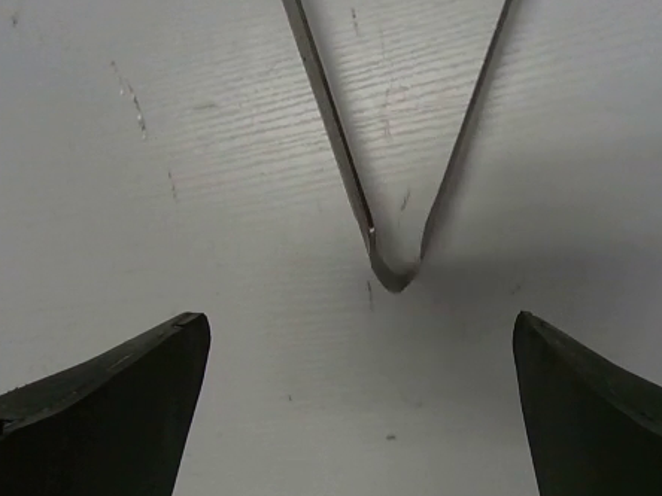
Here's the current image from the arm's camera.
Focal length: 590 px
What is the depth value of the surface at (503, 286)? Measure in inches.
roughly 9.8 in

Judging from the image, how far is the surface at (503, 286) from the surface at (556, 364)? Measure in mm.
roughly 141 mm

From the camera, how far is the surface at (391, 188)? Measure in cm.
roughly 25.2 cm

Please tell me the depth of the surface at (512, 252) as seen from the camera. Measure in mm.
roughly 244 mm

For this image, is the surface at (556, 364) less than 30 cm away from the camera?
yes

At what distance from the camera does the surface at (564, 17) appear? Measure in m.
roughly 0.223 m

